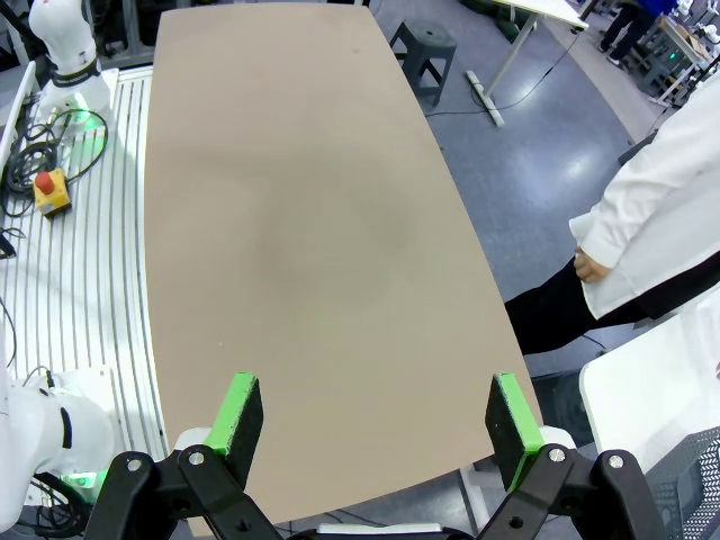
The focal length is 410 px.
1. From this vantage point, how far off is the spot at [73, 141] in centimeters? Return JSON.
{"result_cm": 78}
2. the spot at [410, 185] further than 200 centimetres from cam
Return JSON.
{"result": false}
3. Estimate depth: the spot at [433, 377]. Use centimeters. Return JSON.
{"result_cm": 63}
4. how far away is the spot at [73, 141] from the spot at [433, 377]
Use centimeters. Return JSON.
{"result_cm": 98}
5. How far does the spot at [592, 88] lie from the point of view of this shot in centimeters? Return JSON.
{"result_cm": 298}
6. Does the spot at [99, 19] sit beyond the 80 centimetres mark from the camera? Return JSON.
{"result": true}
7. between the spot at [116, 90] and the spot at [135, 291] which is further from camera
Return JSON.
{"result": "spot at [116, 90]"}
